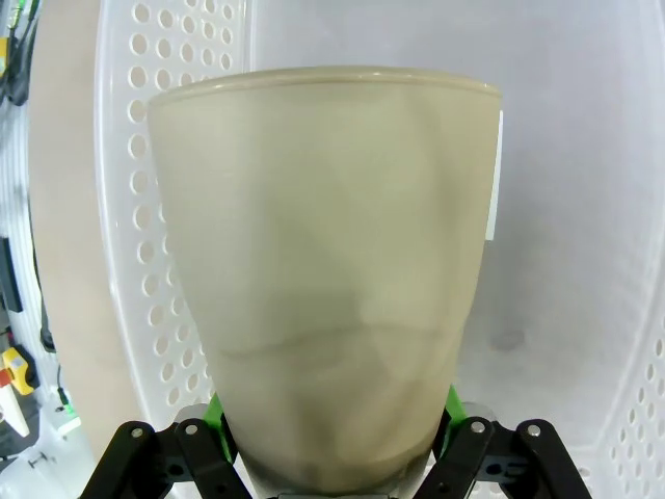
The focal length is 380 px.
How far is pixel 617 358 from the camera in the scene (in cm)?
13.4

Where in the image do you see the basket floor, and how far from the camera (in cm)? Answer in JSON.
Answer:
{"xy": [582, 261], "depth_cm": 13.3}

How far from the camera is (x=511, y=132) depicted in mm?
131

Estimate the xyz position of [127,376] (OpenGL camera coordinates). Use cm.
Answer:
(-15.4, -8.5, -24.5)

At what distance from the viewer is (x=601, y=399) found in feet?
0.462

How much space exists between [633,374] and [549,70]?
5.60 inches

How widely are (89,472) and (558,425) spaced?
0.646 meters

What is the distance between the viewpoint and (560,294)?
0.139m

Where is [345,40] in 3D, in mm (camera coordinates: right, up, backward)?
(5, 95, -142)

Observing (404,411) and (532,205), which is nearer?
(404,411)

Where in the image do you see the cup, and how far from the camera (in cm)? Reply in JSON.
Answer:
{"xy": [323, 270], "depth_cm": 6.3}

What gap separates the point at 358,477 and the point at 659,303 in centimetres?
14.8

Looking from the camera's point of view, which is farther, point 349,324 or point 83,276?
point 83,276

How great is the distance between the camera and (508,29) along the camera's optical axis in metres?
0.120

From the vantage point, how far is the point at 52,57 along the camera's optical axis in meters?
0.201

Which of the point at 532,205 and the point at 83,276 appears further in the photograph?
the point at 83,276

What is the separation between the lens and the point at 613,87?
0.363 feet

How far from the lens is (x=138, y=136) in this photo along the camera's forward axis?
0.401 feet

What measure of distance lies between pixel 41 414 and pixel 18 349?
0.721ft
